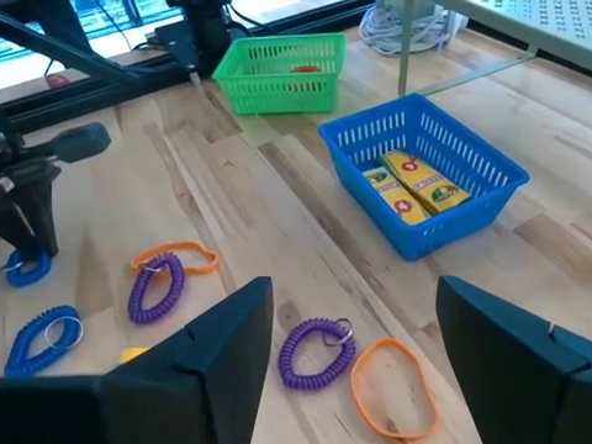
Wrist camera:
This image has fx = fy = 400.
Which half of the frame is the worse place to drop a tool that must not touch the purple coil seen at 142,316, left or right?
left
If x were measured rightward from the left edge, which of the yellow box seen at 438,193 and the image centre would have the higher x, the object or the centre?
the object
